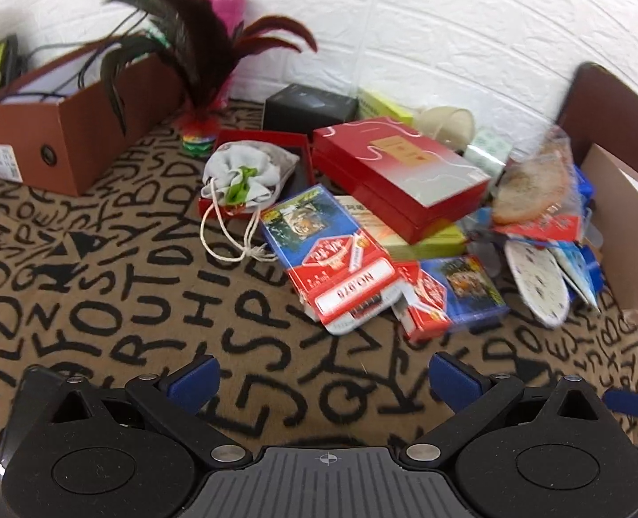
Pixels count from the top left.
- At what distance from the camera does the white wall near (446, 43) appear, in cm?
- About 37.1 centimeters.
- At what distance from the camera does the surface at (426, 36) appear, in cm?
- About 37.1 centimeters.
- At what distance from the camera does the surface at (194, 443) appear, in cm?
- About 6.1 centimeters.
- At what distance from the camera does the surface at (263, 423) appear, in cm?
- About 16.5 centimeters.
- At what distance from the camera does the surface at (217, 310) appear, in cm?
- About 21.2 centimeters.
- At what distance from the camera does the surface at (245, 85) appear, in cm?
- About 46.2 centimeters.
